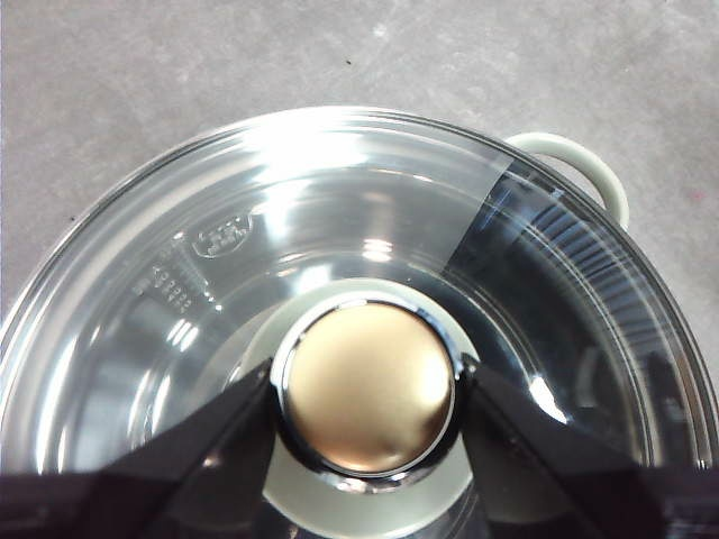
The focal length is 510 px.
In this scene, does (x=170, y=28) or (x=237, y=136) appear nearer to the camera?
(x=237, y=136)

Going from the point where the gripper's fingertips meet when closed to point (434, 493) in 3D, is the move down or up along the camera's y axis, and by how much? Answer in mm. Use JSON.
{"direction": "down", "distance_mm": 32}

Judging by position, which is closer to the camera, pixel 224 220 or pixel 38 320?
pixel 38 320

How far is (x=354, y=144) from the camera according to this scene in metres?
0.21

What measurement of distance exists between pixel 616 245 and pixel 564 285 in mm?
25

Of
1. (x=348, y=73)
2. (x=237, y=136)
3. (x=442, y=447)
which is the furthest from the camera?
(x=348, y=73)

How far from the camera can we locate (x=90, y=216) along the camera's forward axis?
18.4 cm

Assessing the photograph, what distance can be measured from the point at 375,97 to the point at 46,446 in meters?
0.31

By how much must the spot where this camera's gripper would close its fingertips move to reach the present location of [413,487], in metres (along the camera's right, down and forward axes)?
(0.012, 0.030, 0.002)

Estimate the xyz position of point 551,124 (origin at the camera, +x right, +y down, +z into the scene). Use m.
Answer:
(0.140, -0.112, 0.392)

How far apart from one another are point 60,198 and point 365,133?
24.9 centimetres

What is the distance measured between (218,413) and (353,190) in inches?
5.05

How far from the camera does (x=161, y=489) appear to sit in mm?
86

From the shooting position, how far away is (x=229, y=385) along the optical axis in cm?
11.3

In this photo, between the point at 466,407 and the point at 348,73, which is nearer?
the point at 466,407

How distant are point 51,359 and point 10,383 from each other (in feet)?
0.04

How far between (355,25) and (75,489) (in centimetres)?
41.8

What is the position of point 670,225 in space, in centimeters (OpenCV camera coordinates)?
(21.5, -3.2, 36.6)

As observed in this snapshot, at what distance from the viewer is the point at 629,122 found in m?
0.40

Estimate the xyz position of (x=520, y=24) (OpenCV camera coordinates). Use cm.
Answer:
(12.8, -20.6, 42.9)

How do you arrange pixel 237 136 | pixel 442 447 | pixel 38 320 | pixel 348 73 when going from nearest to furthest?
pixel 442 447, pixel 38 320, pixel 237 136, pixel 348 73

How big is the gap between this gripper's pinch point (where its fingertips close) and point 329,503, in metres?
0.04

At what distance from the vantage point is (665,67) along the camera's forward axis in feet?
1.38

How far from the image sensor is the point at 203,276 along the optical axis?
0.21m

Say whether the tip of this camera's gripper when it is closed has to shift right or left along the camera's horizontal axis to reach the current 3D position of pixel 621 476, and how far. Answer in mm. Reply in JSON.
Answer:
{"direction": "right", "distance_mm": 38}

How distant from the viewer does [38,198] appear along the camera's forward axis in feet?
1.13

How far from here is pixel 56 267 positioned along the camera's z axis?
178mm
